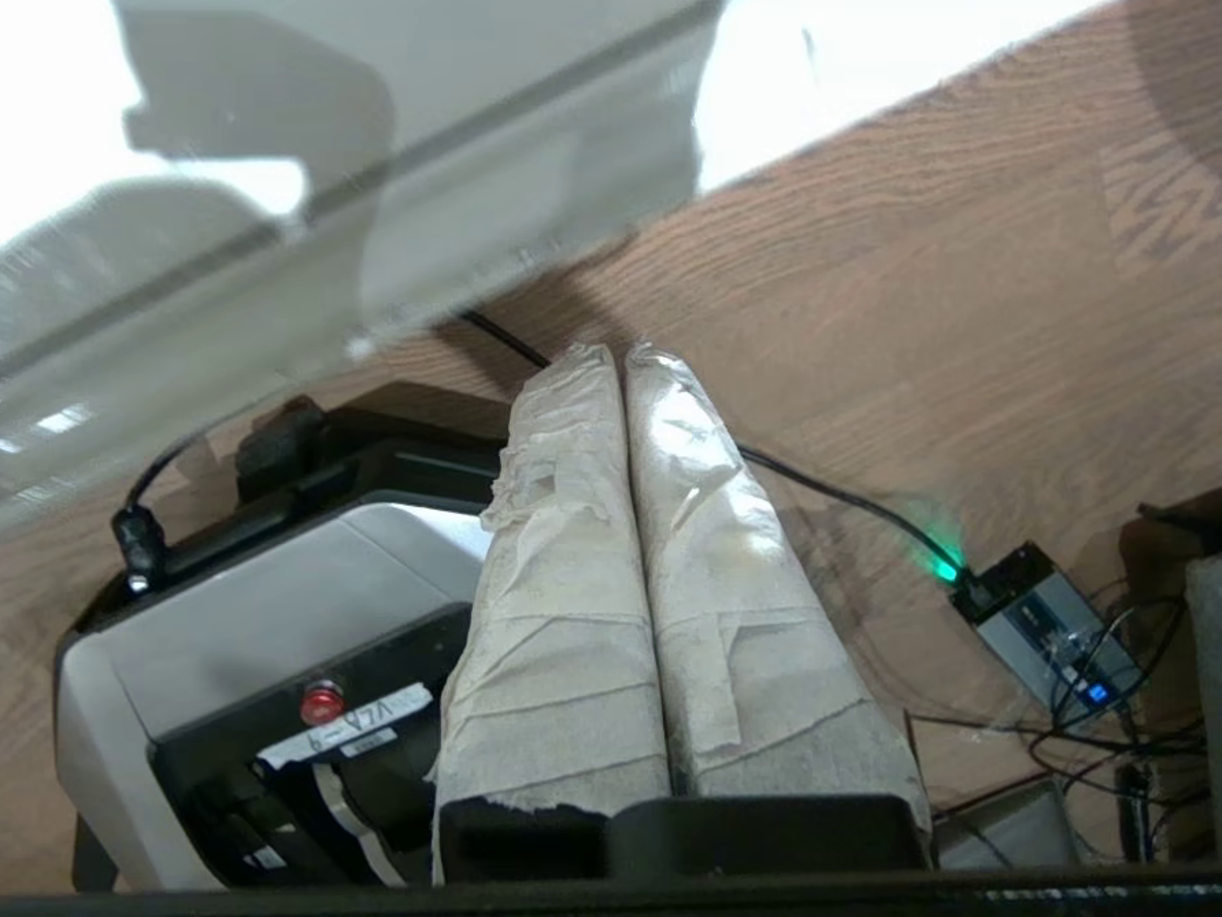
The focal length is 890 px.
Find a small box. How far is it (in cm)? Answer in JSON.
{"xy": [1045, 616], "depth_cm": 86.6}
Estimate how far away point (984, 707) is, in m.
0.982
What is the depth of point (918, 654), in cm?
94.1
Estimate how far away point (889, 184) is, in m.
0.708
